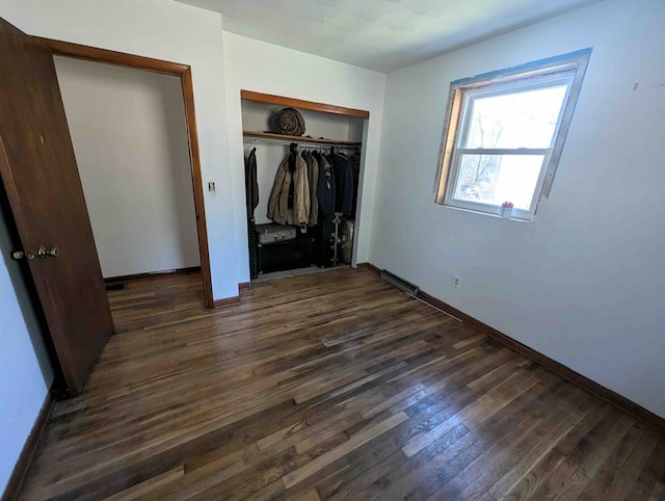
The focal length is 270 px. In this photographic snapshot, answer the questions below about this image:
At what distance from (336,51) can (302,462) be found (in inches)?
121

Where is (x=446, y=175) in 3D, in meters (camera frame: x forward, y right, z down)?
(2.56, 1.08, -0.72)

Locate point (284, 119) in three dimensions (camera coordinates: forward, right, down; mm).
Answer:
(2955, -531, -1444)

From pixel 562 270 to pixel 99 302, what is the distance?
10.7 feet

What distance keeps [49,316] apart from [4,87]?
3.48ft

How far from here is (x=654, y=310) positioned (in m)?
1.51

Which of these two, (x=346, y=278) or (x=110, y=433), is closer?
(x=110, y=433)

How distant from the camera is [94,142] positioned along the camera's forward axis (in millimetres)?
2592

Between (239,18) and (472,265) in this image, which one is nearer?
(239,18)

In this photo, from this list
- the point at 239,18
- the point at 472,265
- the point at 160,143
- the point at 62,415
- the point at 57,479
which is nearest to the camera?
the point at 57,479

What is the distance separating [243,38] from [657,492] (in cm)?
381

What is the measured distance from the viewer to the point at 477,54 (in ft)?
7.11

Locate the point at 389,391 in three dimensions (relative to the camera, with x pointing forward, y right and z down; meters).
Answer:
(1.70, 0.36, 0.89)

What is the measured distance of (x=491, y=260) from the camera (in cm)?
226

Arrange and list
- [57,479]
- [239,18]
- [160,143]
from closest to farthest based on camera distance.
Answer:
[57,479], [239,18], [160,143]

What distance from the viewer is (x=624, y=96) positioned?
1501mm

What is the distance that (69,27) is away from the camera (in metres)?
1.63

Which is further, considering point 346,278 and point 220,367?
point 346,278

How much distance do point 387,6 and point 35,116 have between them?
209 cm

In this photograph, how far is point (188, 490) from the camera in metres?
1.14

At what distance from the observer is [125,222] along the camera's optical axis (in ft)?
9.46

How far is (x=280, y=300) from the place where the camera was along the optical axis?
2.72 metres

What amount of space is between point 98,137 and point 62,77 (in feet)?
1.66
